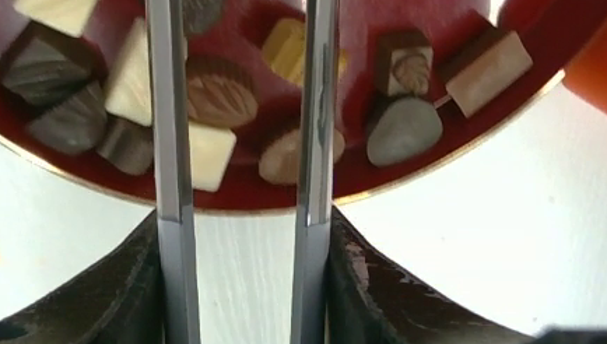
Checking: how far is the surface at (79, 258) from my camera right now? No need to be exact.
~27 cm
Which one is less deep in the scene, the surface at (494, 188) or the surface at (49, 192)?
The surface at (49, 192)
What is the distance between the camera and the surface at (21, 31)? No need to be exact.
~21 cm
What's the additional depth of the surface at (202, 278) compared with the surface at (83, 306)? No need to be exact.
~22 cm
